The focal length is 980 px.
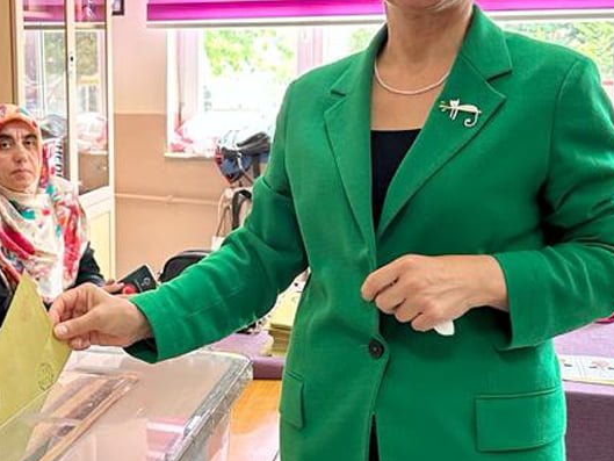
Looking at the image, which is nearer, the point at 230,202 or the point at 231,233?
the point at 231,233

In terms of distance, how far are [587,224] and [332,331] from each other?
10.8 inches

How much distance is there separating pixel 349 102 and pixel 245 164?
2015 millimetres

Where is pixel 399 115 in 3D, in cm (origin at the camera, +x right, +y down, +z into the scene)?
(10, -12, 106)

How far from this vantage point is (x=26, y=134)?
250 centimetres

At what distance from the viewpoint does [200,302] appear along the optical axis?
1106mm

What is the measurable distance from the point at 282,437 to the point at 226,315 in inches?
5.9

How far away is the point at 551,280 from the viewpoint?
0.96 m

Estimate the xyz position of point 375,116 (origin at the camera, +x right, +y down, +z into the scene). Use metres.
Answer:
(0.07, -0.12, 1.06)

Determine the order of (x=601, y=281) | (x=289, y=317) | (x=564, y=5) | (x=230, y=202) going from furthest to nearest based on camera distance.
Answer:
(x=564, y=5) → (x=230, y=202) → (x=289, y=317) → (x=601, y=281)

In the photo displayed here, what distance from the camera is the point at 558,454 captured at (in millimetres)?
1059

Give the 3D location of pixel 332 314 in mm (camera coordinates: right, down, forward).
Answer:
(25, 87, 1038)

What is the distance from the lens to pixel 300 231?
3.74 feet

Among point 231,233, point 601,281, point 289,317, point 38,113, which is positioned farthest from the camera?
point 38,113

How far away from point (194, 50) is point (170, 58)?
0.13 metres

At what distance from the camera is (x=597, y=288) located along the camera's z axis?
99 centimetres

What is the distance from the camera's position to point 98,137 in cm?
418

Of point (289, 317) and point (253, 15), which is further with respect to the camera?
point (253, 15)

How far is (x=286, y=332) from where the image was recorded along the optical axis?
214cm

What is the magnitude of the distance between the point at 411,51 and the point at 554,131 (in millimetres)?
183

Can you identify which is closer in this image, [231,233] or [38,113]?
[231,233]

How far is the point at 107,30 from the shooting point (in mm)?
4259

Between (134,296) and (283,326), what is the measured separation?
1.08 meters
